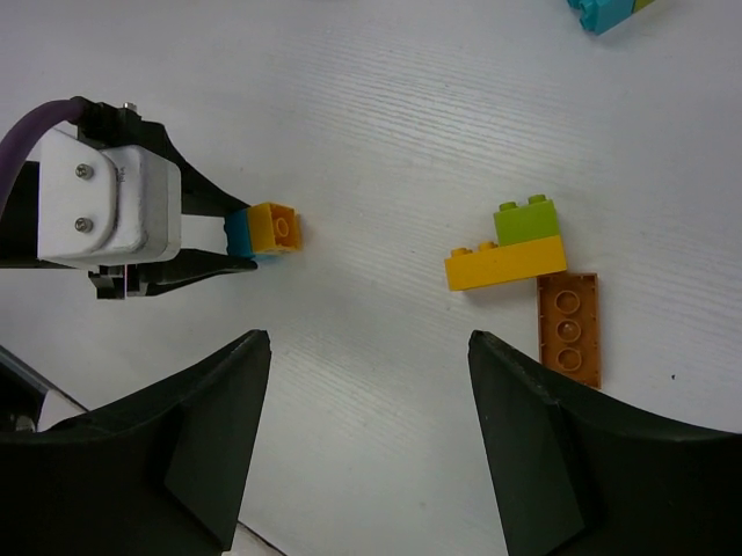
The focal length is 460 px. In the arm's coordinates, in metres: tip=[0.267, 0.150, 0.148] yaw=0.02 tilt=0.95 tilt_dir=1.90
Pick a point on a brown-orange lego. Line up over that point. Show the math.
Brown-orange lego: at (568, 295)
Going straight down, the gripper lands at: (463, 315)
Offset right in the picture ~ 0.061 m
Offset up in the picture ~ 0.013 m
Picture right, in the arm's axes = (cos(yaw), sin(yaw)) = (cos(0.02), sin(0.02)) = (1.000, 0.020)
Picture up, in the arm's axes = (-sin(yaw), cos(yaw)) = (-0.020, 1.000)
Move = offset right * picture right + offset up * picture up = 0.061 * (1.000, 0.020) + 0.013 * (-0.020, 1.000) = (0.061, 0.014) m
New position = tip + move = (0.267, 0.150) + (0.061, 0.014) = (0.328, 0.164) m
Length of the move = sqrt(0.061**2 + 0.014**2) = 0.063 m
Already lined up (within 0.02 m)? 0.063 >= 0.02, so no
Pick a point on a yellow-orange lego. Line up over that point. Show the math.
Yellow-orange lego: at (493, 265)
Going straight down, the gripper lands at: (463, 315)
Offset right in the picture ~ 0.024 m
Offset up in the picture ~ 0.030 m
Picture right, in the arm's axes = (cos(yaw), sin(yaw)) = (cos(0.02), sin(0.02)) = (1.000, 0.020)
Picture up, in the arm's axes = (-sin(yaw), cos(yaw)) = (-0.020, 1.000)
Move = offset right * picture right + offset up * picture up = 0.024 * (1.000, 0.020) + 0.030 * (-0.020, 1.000) = (0.023, 0.030) m
New position = tip + move = (0.267, 0.150) + (0.023, 0.030) = (0.290, 0.180) m
Length of the move = sqrt(0.023**2 + 0.030**2) = 0.038 m
Already lined up (within 0.02 m)? 0.038 >= 0.02, so no
